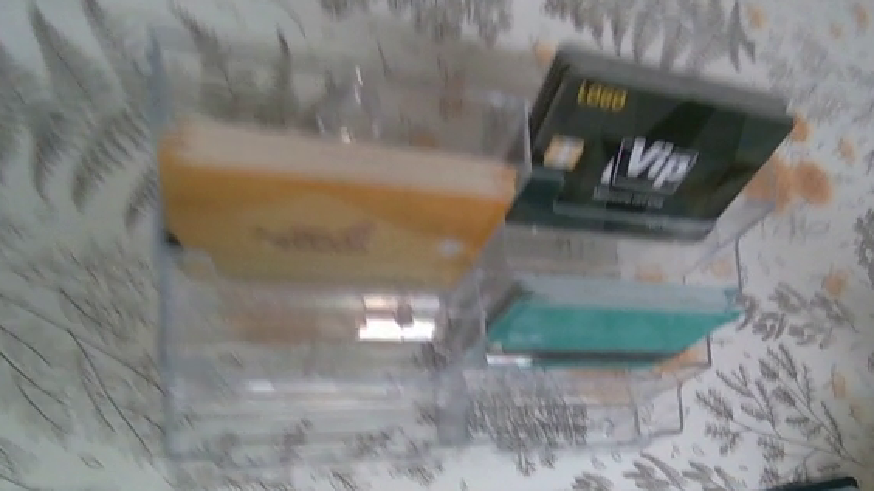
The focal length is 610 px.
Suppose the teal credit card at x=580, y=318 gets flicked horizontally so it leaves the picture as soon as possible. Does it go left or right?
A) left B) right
B

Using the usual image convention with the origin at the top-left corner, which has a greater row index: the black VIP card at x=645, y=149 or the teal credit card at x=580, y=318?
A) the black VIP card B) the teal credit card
B

